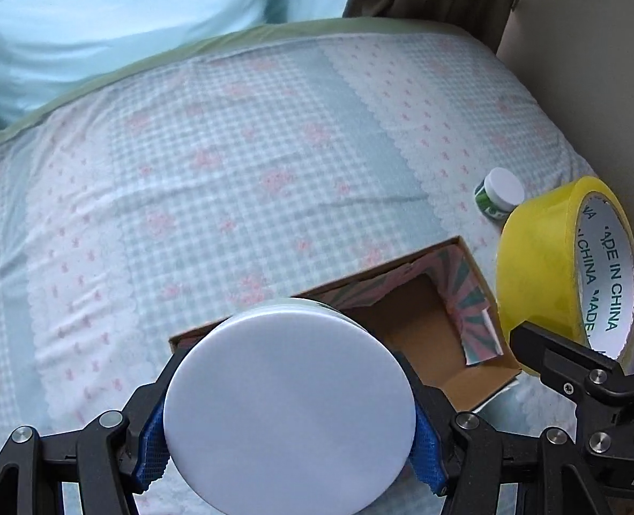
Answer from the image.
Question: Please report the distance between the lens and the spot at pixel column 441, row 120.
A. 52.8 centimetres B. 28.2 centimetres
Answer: A

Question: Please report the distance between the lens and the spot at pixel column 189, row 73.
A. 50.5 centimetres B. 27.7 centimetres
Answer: A

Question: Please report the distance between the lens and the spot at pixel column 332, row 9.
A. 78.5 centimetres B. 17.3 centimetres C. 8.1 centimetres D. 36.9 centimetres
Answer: A

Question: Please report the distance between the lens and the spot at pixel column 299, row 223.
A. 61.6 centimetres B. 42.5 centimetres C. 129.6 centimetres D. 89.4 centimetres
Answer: B

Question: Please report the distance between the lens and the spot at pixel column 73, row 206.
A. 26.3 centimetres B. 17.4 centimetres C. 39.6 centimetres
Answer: C

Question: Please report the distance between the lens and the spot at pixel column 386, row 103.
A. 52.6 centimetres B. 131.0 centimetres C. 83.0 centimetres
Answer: A

